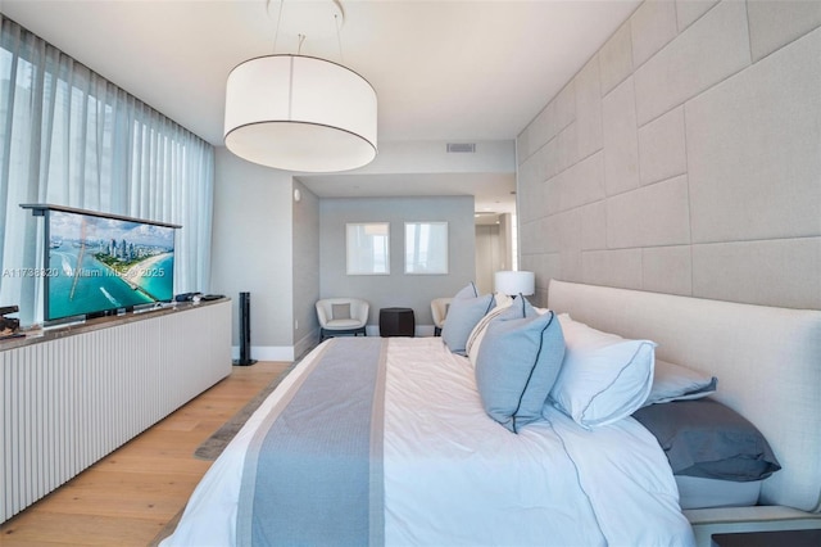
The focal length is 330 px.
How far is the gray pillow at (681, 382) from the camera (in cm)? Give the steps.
Edges: (652, 382), (717, 382)
Physical size ≈ 24.6 cm
Size in the image = 717 − 652 = 65 px
Distance from the camera = focal length × physical size / size in the image = 330 × 24.6 / 65 = 124.9 cm
